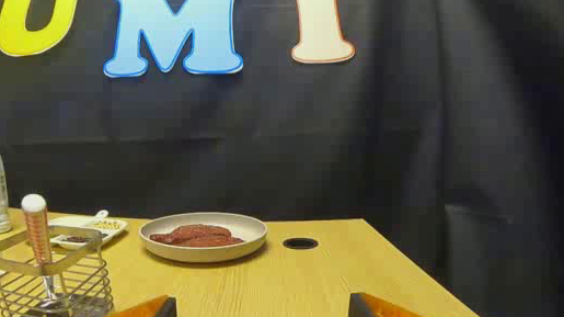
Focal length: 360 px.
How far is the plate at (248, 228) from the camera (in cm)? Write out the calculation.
Actual span ≈ 18.5 cm
Edge pixels: (140, 238), (264, 238)
Span in pixels = 264 − 140 = 124 px
Distance = focal length × actual span ÷ span in pixels = 360 × 18.5 ÷ 124 = 53.7 cm
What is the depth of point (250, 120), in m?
0.854
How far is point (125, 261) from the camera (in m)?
0.434
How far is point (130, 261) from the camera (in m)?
0.434
